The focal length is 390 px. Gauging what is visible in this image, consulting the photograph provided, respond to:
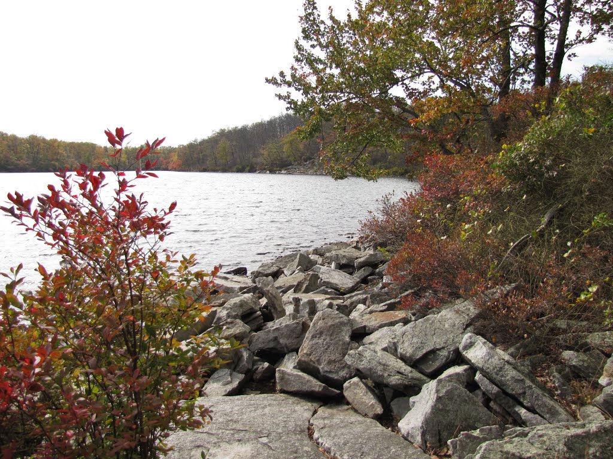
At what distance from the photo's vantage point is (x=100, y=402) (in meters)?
2.07

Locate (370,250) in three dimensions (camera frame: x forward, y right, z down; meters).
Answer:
(11.67, 1.91, 0.61)

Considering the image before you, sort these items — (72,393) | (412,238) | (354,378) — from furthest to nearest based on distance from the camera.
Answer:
(412,238)
(354,378)
(72,393)

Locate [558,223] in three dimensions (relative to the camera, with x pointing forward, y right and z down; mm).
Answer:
(5891, 3765, -85)

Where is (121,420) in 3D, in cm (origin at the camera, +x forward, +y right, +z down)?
(220, -103, 107)

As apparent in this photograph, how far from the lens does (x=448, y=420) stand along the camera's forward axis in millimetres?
3270

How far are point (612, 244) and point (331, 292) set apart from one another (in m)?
4.81

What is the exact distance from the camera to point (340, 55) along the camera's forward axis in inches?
579

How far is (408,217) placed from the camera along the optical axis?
34.3ft

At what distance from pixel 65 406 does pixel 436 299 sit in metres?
4.55

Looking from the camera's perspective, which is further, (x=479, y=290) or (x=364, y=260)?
(x=364, y=260)

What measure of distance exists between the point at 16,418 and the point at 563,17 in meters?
13.9

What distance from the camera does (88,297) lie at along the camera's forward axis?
105 inches

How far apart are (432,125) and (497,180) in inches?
304

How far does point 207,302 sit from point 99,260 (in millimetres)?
750

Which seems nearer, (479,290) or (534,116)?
(479,290)

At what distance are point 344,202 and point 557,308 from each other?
28930 mm

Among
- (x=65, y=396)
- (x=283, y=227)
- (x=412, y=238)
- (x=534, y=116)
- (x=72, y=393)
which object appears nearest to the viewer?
(x=65, y=396)

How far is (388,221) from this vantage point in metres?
11.3

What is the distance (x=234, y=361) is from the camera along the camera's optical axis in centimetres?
514

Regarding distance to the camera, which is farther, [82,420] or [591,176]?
[591,176]

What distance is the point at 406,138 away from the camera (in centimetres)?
1473

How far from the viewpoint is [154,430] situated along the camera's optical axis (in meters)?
2.38
